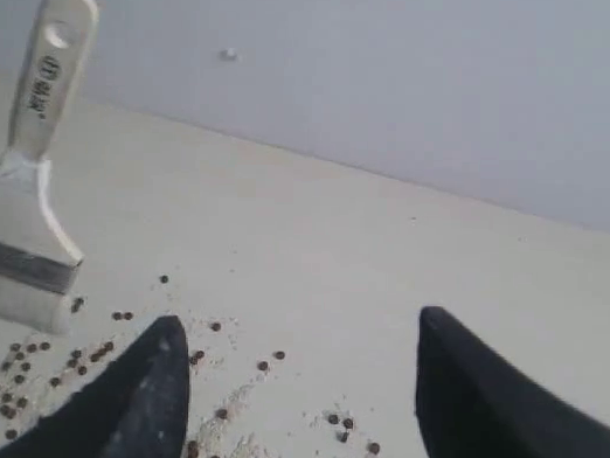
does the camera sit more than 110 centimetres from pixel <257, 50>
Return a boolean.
False
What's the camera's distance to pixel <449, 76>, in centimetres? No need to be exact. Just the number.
60
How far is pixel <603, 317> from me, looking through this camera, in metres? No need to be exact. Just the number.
0.57
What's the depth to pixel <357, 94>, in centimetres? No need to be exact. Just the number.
67
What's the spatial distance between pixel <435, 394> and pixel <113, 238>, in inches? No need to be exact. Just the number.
23
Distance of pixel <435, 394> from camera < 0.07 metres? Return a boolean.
False
